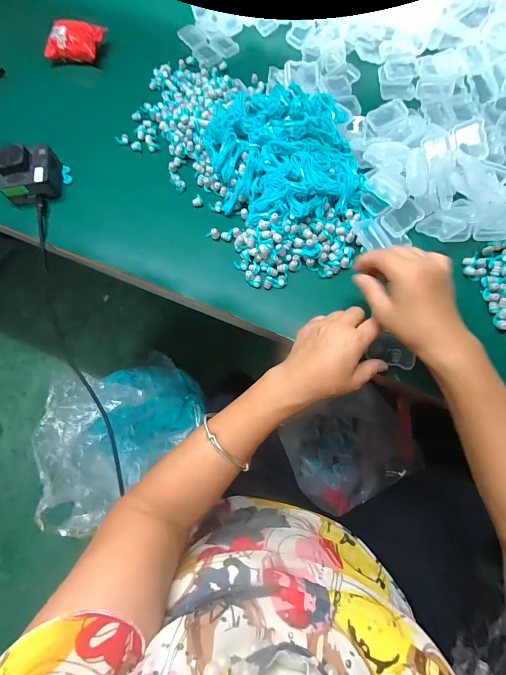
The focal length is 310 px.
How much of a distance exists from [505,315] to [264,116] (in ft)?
1.34

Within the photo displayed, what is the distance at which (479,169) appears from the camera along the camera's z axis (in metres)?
0.42

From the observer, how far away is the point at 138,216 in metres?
0.49

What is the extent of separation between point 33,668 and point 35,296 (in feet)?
4.24

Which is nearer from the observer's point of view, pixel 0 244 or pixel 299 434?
pixel 299 434

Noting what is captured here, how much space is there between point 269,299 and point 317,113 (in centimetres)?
28.6

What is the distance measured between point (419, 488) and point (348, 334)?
13.53 inches

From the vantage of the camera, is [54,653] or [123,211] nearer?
[54,653]

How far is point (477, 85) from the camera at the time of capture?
50.3cm

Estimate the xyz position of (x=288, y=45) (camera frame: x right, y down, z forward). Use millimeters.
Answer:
(66, -543, 568)

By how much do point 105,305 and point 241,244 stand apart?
97.5 centimetres

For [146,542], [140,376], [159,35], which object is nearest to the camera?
[146,542]

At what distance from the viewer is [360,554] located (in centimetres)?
35.4

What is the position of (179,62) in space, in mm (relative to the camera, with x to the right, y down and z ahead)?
(-133, -496, 551)

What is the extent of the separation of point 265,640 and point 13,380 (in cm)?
127.6

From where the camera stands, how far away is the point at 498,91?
0.50m

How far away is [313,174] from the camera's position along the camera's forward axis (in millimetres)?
403

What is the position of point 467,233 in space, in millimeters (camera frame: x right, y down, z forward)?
(277, -134, 394)

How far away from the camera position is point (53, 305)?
117.9cm

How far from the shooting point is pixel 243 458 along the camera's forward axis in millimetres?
299

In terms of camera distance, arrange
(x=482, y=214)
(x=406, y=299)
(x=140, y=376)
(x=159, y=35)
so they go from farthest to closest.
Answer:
(x=140, y=376)
(x=159, y=35)
(x=482, y=214)
(x=406, y=299)

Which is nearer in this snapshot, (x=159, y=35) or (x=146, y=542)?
(x=146, y=542)

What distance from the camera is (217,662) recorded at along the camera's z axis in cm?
17.9
